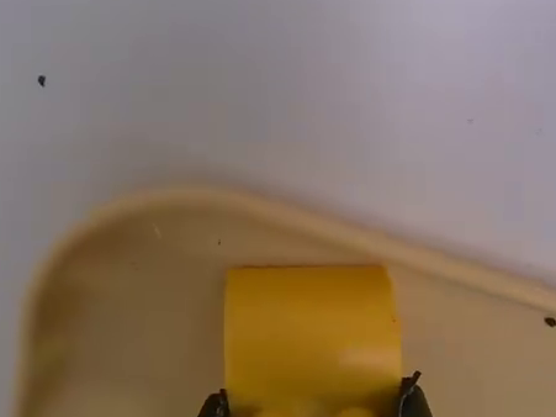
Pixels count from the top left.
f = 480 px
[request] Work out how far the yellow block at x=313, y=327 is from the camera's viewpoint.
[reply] 0.080 metres
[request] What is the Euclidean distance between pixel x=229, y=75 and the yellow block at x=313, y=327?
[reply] 0.046 metres
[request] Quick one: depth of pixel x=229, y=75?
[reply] 0.086 metres
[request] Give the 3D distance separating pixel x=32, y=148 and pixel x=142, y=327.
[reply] 0.042 metres
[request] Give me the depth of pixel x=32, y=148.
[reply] 0.092 metres
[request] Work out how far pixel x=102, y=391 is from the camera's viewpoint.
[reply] 0.110 metres
